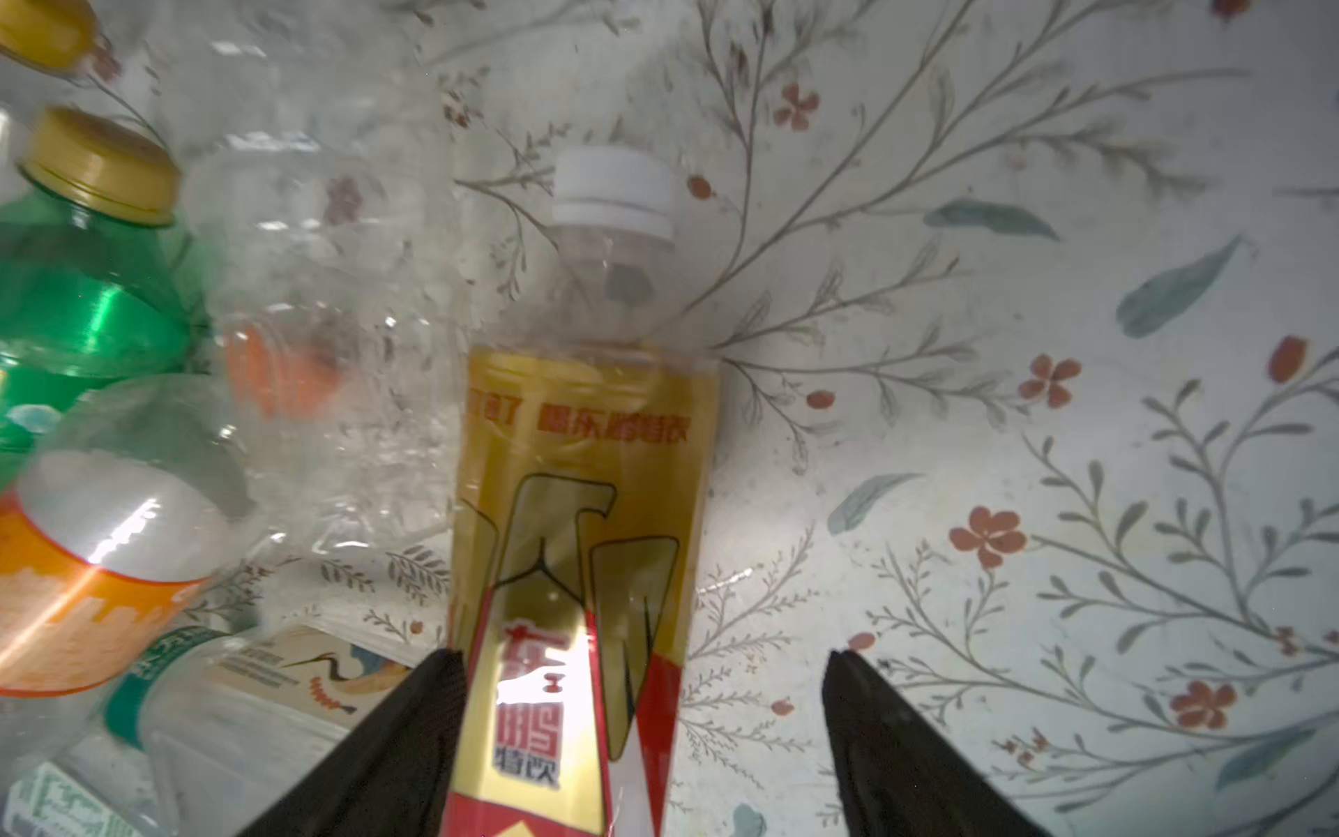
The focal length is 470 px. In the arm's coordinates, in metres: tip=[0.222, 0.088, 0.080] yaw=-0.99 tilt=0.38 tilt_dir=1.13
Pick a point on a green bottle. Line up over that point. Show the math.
Green bottle: at (100, 306)
Where the gripper would land: (651, 640)
Error right in the picture: about -0.202 m
Error up in the picture: about 0.074 m
Picture right, in the arm's axes = (cos(yaw), sin(yaw)) = (cos(-0.99), sin(-0.99)) = (0.549, -0.836)
Picture up, in the arm's axes = (-sin(yaw), cos(yaw)) = (0.836, 0.549)
Move = error right * picture right + error up * picture up = -0.202 * (0.549, -0.836) + 0.074 * (0.836, 0.549) = (-0.049, 0.209) m
Target = tip + move = (0.222, 0.088) + (-0.049, 0.209) = (0.173, 0.297) m
Length of the move = sqrt((-0.049)^2 + 0.209^2) = 0.215 m
Lined up before moving (within 0.02 m)? 0.215 >= 0.02, so no
